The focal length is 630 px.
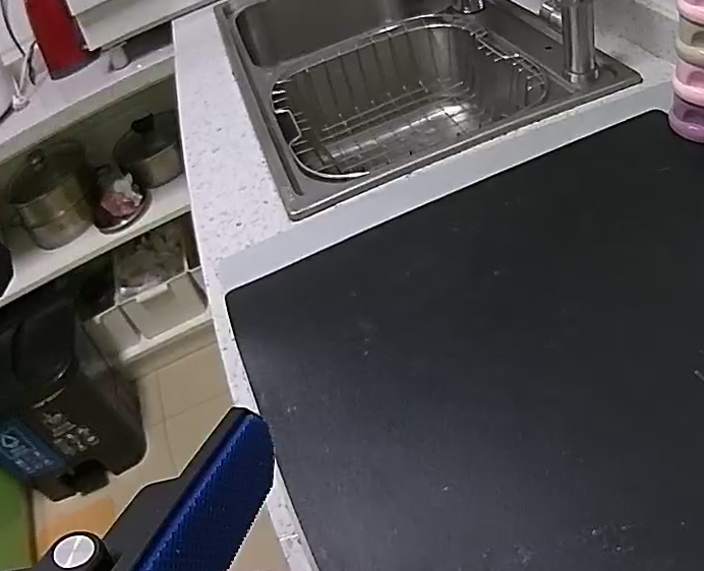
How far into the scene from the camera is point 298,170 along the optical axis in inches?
25.39

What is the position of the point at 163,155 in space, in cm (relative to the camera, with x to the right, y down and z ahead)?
(-47.2, -29.9, 145.8)

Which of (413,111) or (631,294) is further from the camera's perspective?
(413,111)

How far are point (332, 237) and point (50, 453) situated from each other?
3.925ft

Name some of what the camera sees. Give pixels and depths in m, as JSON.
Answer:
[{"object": "black bin", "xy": [41, 398], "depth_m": 1.257}]

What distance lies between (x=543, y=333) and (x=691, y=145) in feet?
0.845

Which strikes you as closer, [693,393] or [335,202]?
[693,393]

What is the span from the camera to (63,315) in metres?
1.380

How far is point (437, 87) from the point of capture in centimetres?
87.2

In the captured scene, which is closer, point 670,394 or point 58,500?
point 670,394

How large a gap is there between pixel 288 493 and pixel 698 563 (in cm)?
24.9

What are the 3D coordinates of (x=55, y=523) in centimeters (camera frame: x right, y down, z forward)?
(-82.0, 61.1, 143.7)

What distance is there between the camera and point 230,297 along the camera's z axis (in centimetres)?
52.8

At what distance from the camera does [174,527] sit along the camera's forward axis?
8.8 centimetres

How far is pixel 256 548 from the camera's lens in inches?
49.20

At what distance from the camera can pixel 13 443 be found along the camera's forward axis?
4.297ft

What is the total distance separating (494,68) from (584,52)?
0.151 m

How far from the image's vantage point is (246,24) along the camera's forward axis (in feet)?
3.649
